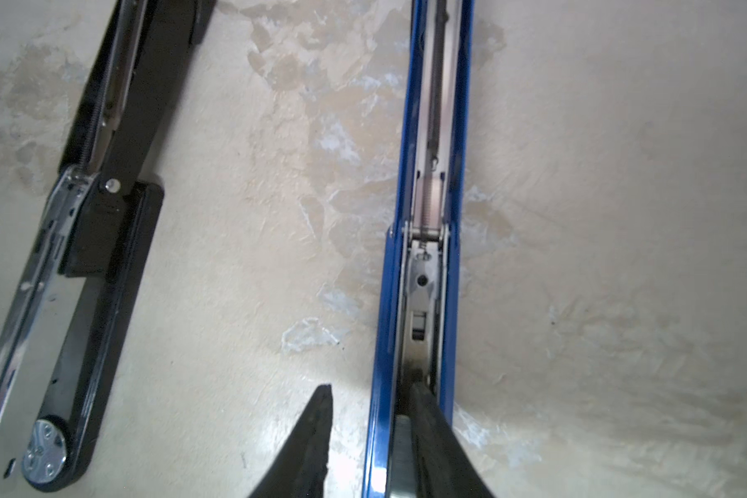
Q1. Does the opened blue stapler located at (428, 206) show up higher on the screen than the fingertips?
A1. Yes.

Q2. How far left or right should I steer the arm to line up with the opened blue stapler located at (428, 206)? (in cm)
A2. The lateral move that lines the hand up with the opened blue stapler located at (428, 206) is 2.6 centimetres right.

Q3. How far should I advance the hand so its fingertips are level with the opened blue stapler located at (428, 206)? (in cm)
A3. The fingertips would draw even with the opened blue stapler located at (428, 206) after a forward move of 5.5 centimetres.

